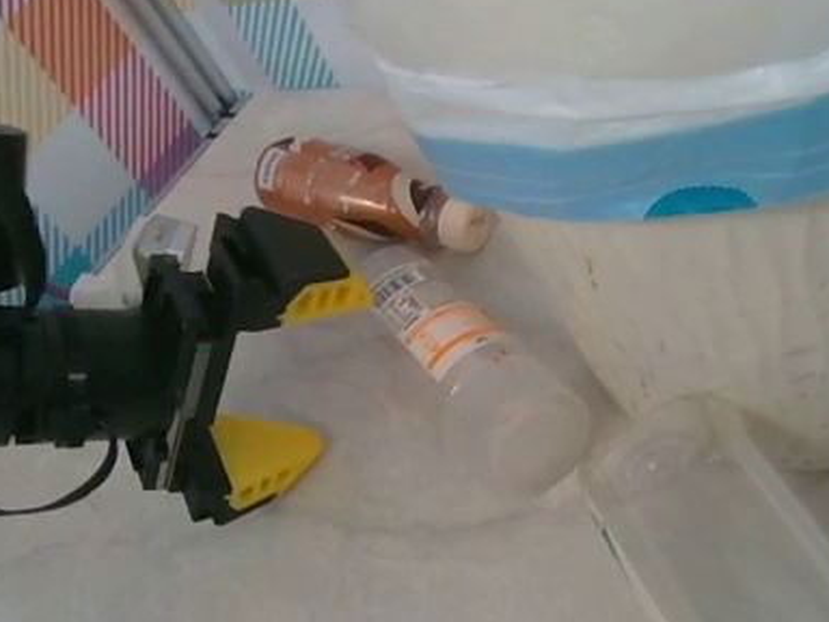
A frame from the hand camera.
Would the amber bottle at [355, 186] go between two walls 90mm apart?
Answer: yes
